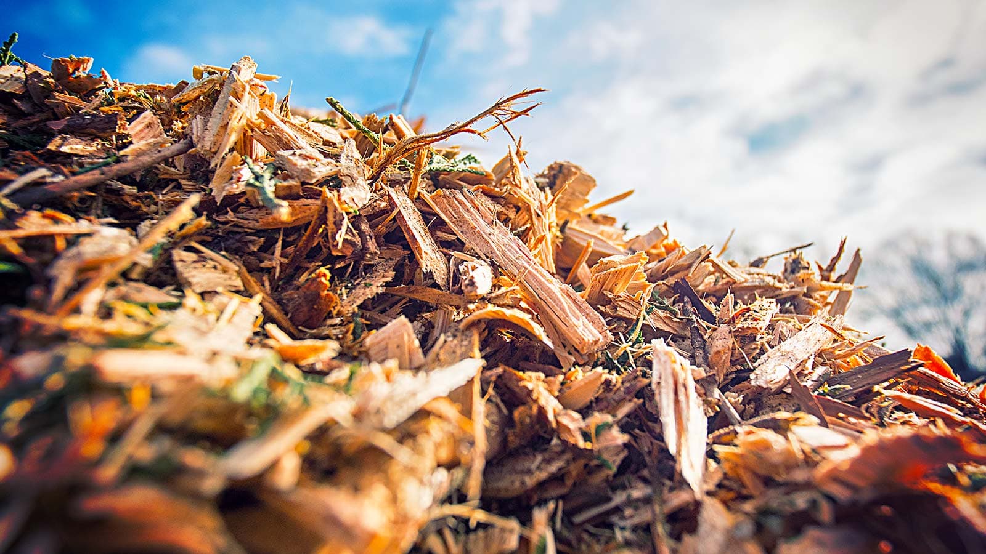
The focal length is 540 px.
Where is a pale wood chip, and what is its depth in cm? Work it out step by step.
Location: (525, 274)
Opposite edges: (439, 191), (601, 347)
Apparent size = √((601 - 439)² + (347 - 191)²) = 225 px
Actual size ≈ 9.5 cm
Distance = focal length × actual size / apparent size = 540 × 9.5 / 225 = 22.8 cm
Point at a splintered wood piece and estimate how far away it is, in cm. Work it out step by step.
Location: (101, 173)
Opposite edges: (14, 201), (191, 144)
Apparent size = √((191 - 14)² + (201 - 144)²) = 186 px
Actual size ≈ 6.7 cm
Distance = focal length × actual size / apparent size = 540 × 6.7 / 186 = 19.5 cm
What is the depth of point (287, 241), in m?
0.216
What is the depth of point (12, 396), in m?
0.128
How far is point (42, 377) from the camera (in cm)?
12.8
